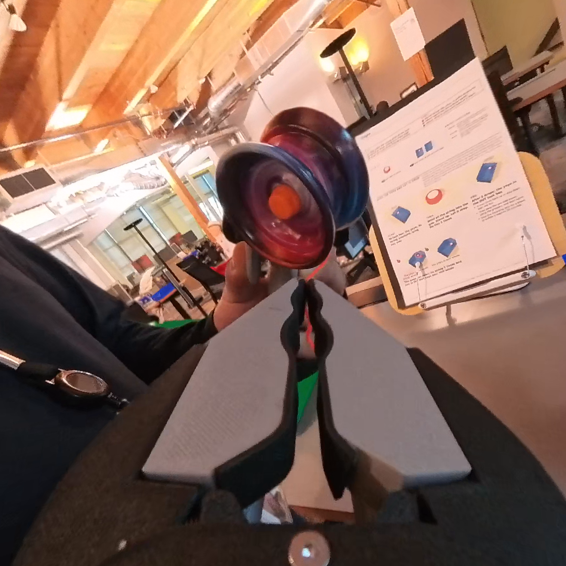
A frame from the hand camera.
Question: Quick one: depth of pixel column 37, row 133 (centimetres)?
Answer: about 474.3 cm

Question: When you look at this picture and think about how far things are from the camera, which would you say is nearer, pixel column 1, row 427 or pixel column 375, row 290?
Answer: pixel column 1, row 427

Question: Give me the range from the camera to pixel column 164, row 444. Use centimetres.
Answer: about 6.8 cm

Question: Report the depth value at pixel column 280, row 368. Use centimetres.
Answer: about 8.7 cm

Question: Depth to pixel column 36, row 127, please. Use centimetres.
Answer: about 470.1 cm

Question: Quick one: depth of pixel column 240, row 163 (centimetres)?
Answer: about 14.0 cm

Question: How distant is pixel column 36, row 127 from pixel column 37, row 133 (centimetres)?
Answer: about 6.4 cm

